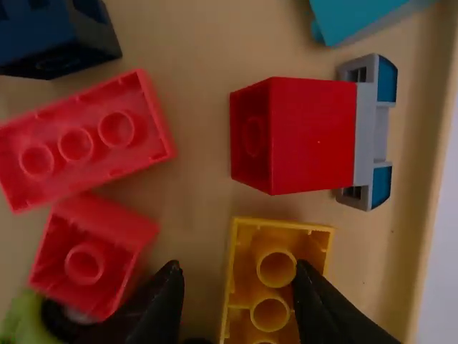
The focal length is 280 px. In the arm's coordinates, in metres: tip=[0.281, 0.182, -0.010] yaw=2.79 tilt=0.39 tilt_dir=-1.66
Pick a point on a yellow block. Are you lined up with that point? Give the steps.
Yellow block: pixel (241, 240)
Going straight down, the gripper lands at: (237, 271)
Error right in the picture ≈ 0.000 m
Error up in the picture ≈ 0.011 m
Picture right, in the arm's axes = (cos(yaw), sin(yaw)) = (cos(2.79), sin(2.79)) = (-0.939, 0.344)
Picture up, in the arm's axes = (-sin(yaw), cos(yaw)) = (-0.344, -0.939)
Move = error right × picture right + error up × picture up = 0.000 × (-0.939, 0.344) + 0.011 × (-0.344, -0.939) = (-0.004, -0.010) m
New position = tip + move = (0.281, 0.182) + (-0.004, -0.010) = (0.277, 0.172) m
Length of the move = √((-0.004)² + (-0.010)²) = 0.011 m
Lined up (within 0.02 m)? 0.011 < 0.02, so yes
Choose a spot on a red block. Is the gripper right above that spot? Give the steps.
Red block: pixel (315, 135)
Going straight down, the gripper lands at: (237, 271)
Error right in the picture ≈ 0.023 m
Error up in the picture ≈ 0.047 m
Picture right, in the arm's axes = (cos(yaw), sin(yaw)) = (cos(2.79), sin(2.79)) = (-0.939, 0.344)
Picture up, in the arm's axes = (-sin(yaw), cos(yaw)) = (-0.344, -0.939)
Move = error right × picture right + error up × picture up = 0.023 × (-0.939, 0.344) + 0.047 × (-0.344, -0.939) = (-0.038, -0.036) m
New position = tip + move = (0.281, 0.182) + (-0.038, -0.036) = (0.243, 0.146) m
Length of the move = √((-0.038)² + (-0.036)²) = 0.052 m
Lined up (within 0.02 m)? 0.052 ≥ 0.02, so no
